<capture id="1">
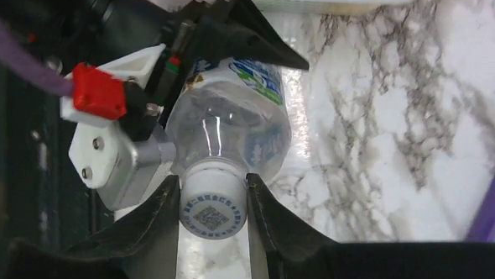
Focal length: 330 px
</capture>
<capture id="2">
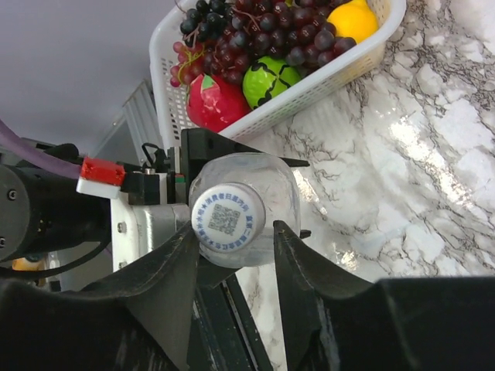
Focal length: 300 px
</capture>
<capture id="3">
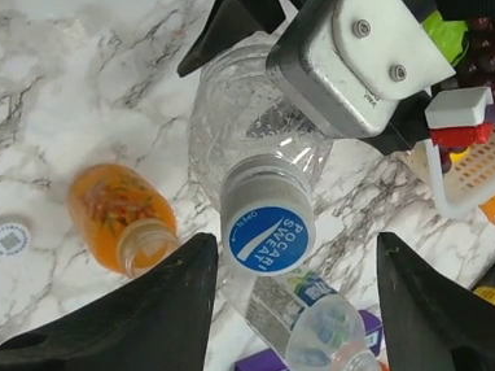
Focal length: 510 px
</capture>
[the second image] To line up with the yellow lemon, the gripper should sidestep right.
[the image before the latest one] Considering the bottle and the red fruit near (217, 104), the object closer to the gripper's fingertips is the bottle.
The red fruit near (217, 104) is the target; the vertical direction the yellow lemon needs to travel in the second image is down.
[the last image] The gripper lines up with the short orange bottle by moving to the left.
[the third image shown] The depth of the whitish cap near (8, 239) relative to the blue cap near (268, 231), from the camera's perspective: farther.
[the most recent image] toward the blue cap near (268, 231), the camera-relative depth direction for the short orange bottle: closer
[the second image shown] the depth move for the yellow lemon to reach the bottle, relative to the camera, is closer
